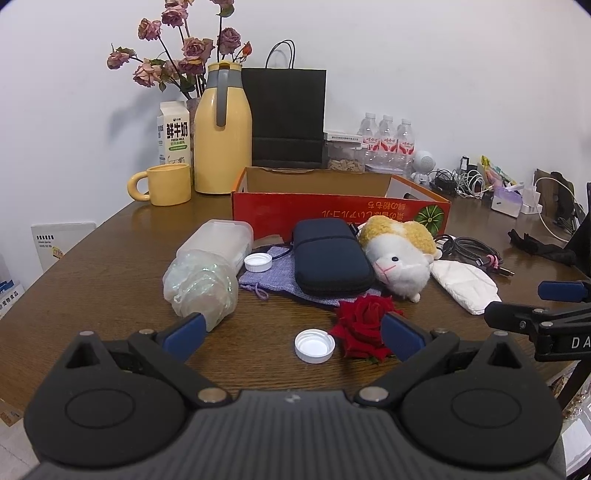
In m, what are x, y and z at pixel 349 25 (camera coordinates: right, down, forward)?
(0.177, -0.698, 0.649)

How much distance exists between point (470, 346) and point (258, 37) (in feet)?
2.959

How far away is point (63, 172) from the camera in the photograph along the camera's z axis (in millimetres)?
750

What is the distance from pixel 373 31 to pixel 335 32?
5.11 inches

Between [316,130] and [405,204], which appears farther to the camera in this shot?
[316,130]

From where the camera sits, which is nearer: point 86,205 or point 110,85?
point 110,85

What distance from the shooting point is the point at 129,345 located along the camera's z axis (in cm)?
8.1

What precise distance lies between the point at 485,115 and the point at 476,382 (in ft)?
3.744

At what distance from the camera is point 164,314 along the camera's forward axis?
8.95 inches

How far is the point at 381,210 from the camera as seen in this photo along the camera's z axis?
36.6 cm

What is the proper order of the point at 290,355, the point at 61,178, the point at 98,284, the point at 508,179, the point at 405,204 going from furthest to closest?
the point at 508,179, the point at 61,178, the point at 405,204, the point at 98,284, the point at 290,355

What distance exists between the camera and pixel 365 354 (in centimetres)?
18.5

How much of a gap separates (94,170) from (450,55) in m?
1.340

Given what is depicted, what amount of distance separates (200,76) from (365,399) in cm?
75.9

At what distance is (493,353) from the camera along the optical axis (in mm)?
70

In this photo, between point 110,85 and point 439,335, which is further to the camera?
point 110,85

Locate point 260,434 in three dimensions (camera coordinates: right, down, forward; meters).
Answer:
(-0.007, 0.038, 0.046)

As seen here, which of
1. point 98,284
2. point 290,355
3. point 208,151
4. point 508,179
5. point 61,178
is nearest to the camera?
point 290,355

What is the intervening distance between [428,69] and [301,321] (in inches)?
37.07

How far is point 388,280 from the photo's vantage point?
24.8cm

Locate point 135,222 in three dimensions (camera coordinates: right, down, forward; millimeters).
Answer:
(-288, -45, 440)

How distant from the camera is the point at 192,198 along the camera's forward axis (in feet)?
1.882

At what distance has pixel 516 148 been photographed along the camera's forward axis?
0.837 metres
